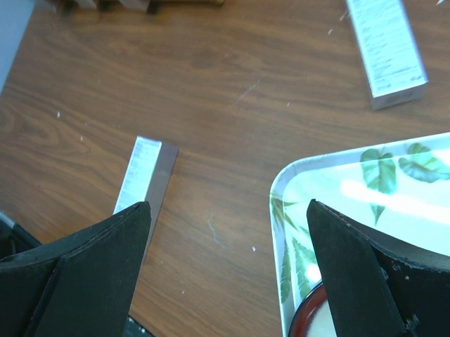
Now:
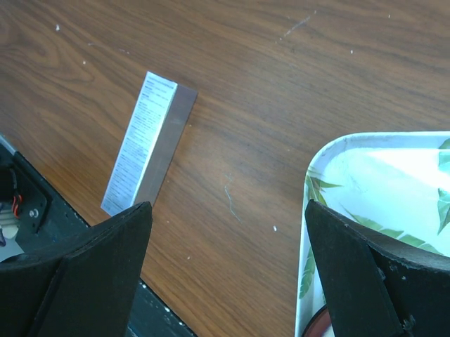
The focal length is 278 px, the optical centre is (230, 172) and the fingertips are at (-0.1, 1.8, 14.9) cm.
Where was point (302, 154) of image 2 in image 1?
[265, 183]
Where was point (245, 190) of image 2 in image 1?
[224, 221]
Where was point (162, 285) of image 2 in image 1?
[160, 326]
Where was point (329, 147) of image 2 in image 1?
[283, 172]
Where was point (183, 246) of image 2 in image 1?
[177, 282]
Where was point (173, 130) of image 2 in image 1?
[160, 180]
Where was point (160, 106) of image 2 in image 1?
[149, 161]
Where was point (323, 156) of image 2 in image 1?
[280, 181]
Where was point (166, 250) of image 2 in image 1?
[163, 290]
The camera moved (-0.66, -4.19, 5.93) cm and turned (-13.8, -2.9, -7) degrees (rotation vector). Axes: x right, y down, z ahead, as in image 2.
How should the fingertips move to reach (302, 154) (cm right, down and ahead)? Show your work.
In image 1: (265, 183)
Lens distortion: small
With the camera's turn undone = (265, 183) rotated by (13.8, 2.9, 7) degrees = (283, 120)
Parallax in y = 120 - 154 = -34 px
Pixels from centre = 120 - 172 = -52 px
Depth = (focal length × move down - pixels from centre × move ahead) / parallax = (278 × (-4.19) - (-52) × 5.93) / (-34) = (-1164.82 - (-308.36)) / (-34) = -856.46 / (-34) = 25.2 cm
Right of the camera = (x - centre x) × depth / focal length = (302 - 230) × 25.2 / 278 = 6.5 cm
Down from the camera = (y - centre y) × depth / focal length = (154 - 172) × 25.2 / 278 = -1.6 cm
Offset = (right, down, depth) - fingertips = (6.5, -1.6, 25.2) - (-0.1, 1.8, 14.9) = (6.6, -3.4, 10.3) cm
Is that point where the fingertips would close? no
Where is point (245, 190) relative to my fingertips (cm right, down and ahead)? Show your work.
In image 1: (224, 221)
Lens distortion: small
With the camera's turn undone = (224, 221) rotated by (13.8, 2.9, 7) degrees = (236, 153)
Parallax in y = 153 - 190 = -37 px
Pixels from centre = 153 - 172 = -19 px
Depth = (focal length × move down - pixels from centre × move ahead) / parallax = (278 × (-4.19) - (-19) × 5.93) / (-37) = (-1164.82 - (-112.67)) / (-37) = -1052.15 / (-37) = 28.4 cm
Right of the camera = (x - centre x) × depth / focal length = (245 - 230) × 28.4 / 278 = 1.5 cm
Down from the camera = (y - centre y) × depth / focal length = (190 - 172) × 28.4 / 278 = 1.8 cm
Offset = (right, down, depth) - fingertips = (1.5, 1.8, 28.4) - (-0.1, 1.8, 14.9) = (1.6, 0.0, 13.5) cm
Is that point where the fingertips would close? no
